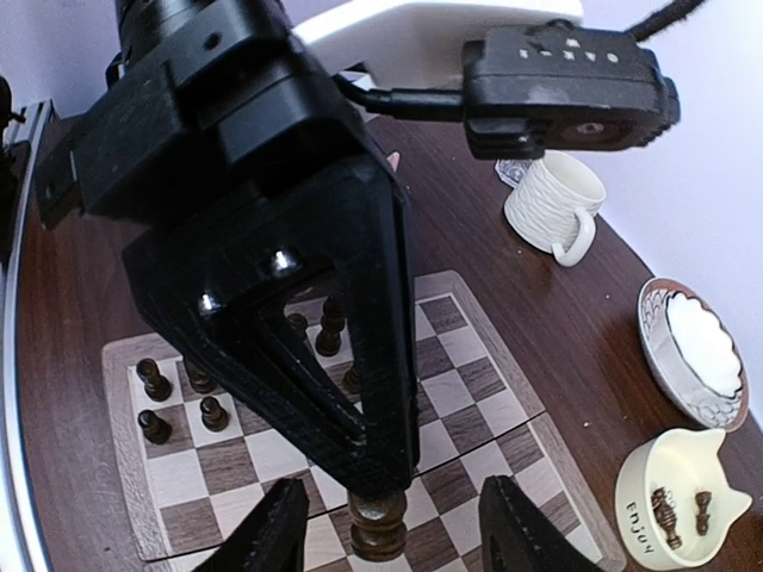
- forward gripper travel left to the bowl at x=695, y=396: 17.9 cm.
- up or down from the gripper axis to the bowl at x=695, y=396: Down.
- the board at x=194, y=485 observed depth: 19.0 cm.
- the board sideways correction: 11.0 cm to the left.
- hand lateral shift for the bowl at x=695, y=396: 30.6 cm to the right.
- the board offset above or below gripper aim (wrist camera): 9.3 cm down.
